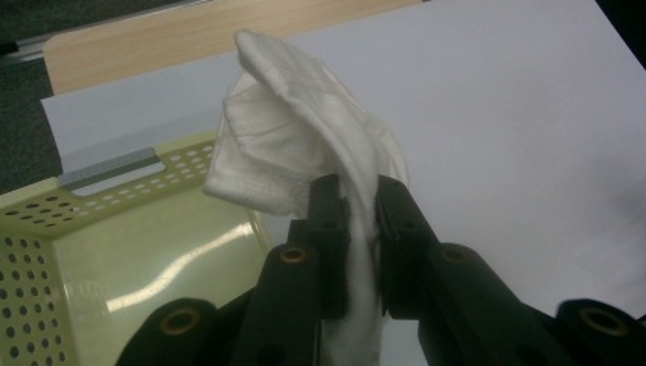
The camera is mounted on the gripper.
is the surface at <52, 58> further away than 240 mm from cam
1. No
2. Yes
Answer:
2
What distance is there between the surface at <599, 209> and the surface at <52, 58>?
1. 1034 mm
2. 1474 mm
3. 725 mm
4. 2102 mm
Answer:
3
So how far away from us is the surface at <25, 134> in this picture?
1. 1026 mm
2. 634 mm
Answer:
1
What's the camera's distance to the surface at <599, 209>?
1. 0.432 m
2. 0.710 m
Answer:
1
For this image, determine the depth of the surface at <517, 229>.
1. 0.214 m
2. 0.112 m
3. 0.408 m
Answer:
3
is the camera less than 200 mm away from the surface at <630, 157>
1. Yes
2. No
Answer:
2
